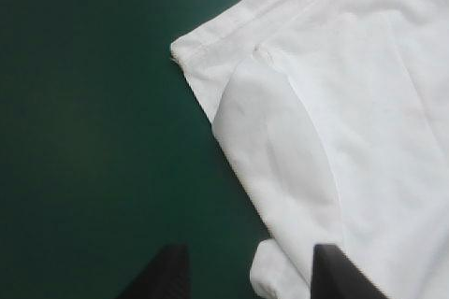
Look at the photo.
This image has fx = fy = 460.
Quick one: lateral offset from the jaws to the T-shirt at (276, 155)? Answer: 0.020 metres to the right.
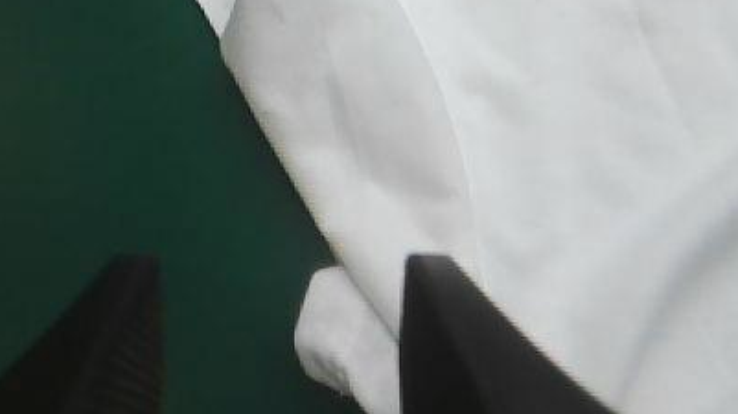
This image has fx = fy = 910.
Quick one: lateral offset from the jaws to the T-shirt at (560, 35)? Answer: 0.107 metres to the right.
